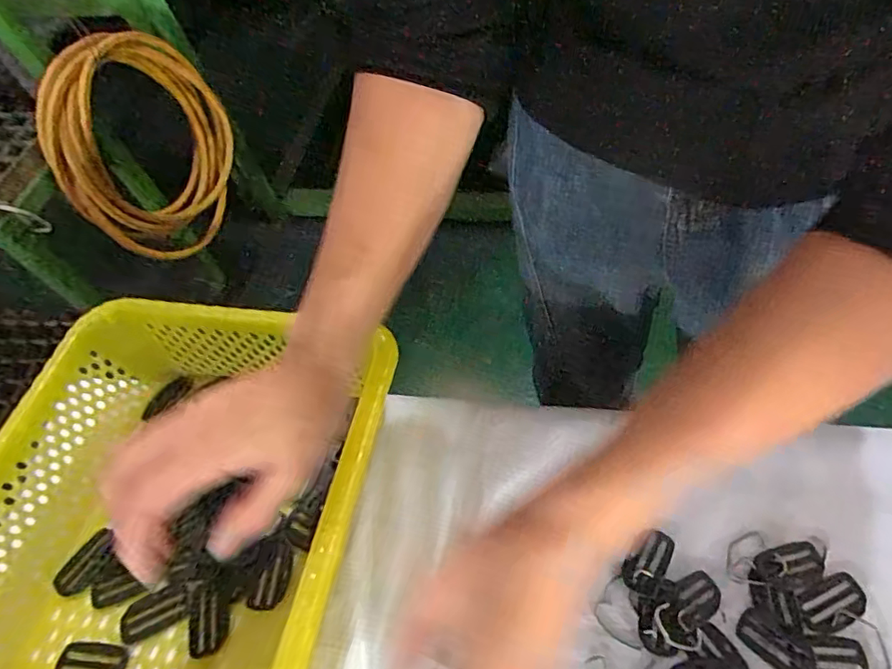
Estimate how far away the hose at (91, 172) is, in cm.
102.1
